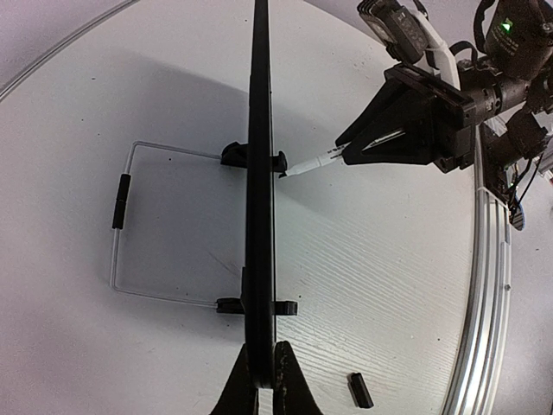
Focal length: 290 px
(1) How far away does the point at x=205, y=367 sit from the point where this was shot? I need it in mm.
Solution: about 229 millimeters
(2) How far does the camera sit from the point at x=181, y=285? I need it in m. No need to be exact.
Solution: about 0.25 meters
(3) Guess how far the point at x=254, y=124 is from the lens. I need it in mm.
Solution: about 76 millimeters
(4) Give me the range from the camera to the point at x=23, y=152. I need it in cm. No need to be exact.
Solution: about 25 centimeters
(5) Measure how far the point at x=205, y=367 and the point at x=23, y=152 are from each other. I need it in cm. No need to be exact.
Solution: about 31 centimeters
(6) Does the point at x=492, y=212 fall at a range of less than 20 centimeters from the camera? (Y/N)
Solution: N
